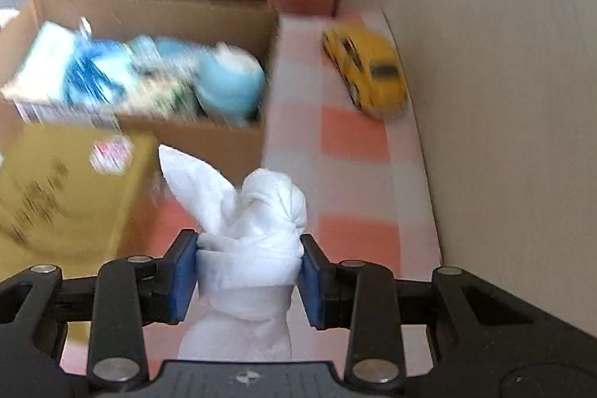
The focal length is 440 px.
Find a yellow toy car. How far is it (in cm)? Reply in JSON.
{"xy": [362, 54], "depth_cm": 36.2}
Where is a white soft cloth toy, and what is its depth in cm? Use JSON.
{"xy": [248, 246], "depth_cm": 12.3}
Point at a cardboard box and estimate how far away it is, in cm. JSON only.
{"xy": [120, 17], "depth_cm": 36.4}
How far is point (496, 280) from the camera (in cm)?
19.7
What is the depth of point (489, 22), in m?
0.234
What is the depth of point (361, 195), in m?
0.305
